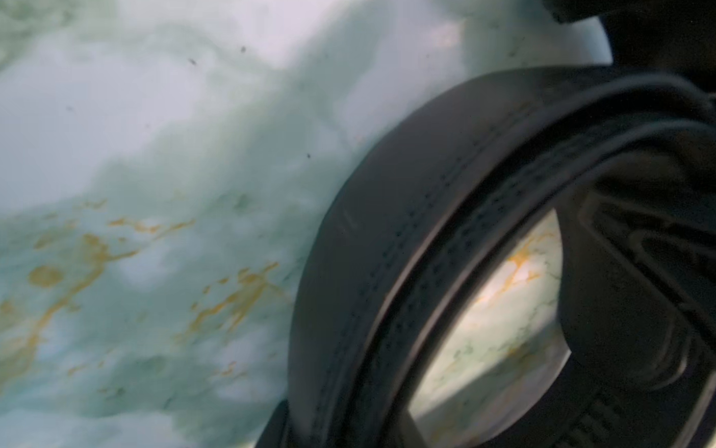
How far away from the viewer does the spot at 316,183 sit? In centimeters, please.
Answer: 8.0 cm
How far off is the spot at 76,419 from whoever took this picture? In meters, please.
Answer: 0.071 m
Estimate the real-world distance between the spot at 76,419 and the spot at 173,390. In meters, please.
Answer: 0.020 m
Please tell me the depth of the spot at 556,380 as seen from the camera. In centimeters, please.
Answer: 14.4 cm
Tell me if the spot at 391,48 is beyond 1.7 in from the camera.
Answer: yes
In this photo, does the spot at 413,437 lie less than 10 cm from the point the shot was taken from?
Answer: yes
